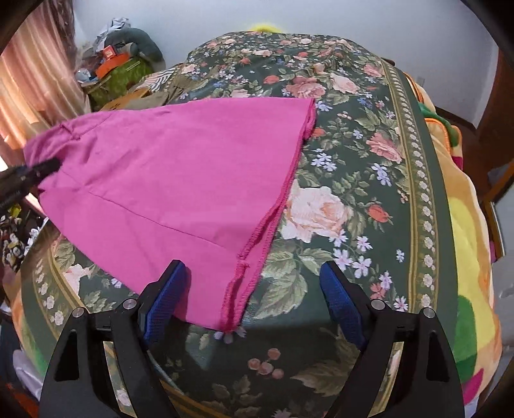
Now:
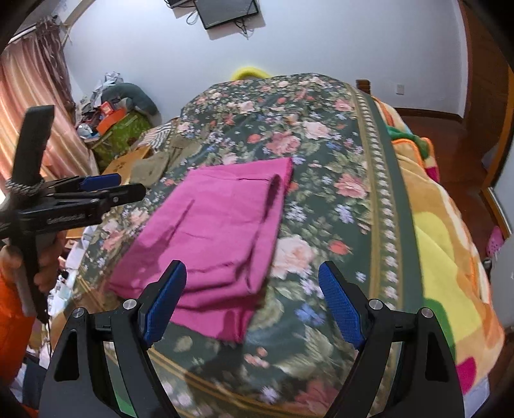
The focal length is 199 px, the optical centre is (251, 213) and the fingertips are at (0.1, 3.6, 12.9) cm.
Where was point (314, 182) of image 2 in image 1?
[343, 133]
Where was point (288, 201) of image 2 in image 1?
[312, 147]
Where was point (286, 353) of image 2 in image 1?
[309, 359]
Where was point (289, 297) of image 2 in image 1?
[316, 272]
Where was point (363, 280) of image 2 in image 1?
[401, 259]
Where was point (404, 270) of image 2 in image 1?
[439, 257]
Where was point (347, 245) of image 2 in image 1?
[386, 212]
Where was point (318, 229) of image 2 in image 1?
[353, 185]
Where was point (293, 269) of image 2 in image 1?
[323, 232]
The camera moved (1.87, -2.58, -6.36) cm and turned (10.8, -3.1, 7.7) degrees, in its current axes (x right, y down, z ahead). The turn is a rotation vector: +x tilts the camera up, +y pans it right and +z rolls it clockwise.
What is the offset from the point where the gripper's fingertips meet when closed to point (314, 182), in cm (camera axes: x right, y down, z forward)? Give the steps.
Match in image 1: (343, 133)
Lens distortion: too large to triangulate
Depth by eye ~ 28.1 cm
Right of the camera ~ 9.3 cm
Down from the camera ~ -4.5 cm
Offset = (right, down, depth) - fingertips = (9.3, -4.5, 28.1) - (0.1, 3.6, 12.9) = (9.2, -8.1, 15.2) cm
If I closed now, would that point be between the fingertips? no
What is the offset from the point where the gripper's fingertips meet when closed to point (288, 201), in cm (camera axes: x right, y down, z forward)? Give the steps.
Match in image 1: (312, 147)
Lens distortion: too large to triangulate
Depth by eye ~ 27.5 cm
Right of the camera = (x - centre x) * depth / focal length = (288 - 251) * 27.5 / 199 = 5.1 cm
Down from the camera = (y - centre y) * depth / focal length = (201 - 213) * 27.5 / 199 = -1.7 cm
Offset = (right, down, depth) - fingertips = (5.1, -1.7, 27.5) - (0.1, 3.6, 12.9) = (5.0, -5.3, 14.6) cm
If I closed now, would that point be between the fingertips? no
